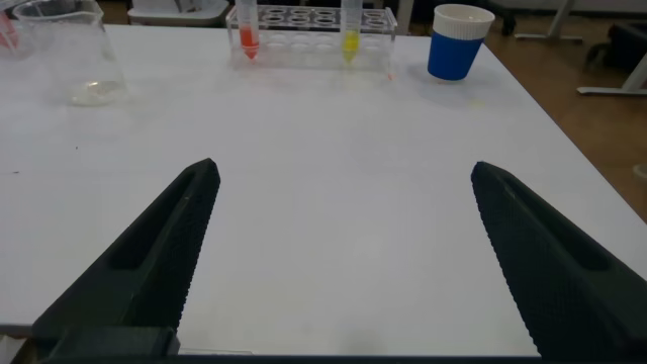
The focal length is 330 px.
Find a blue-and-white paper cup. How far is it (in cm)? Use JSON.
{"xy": [461, 20], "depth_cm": 41.9}
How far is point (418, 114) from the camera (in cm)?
42.4
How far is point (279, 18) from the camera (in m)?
0.518
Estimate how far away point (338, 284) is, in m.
0.251
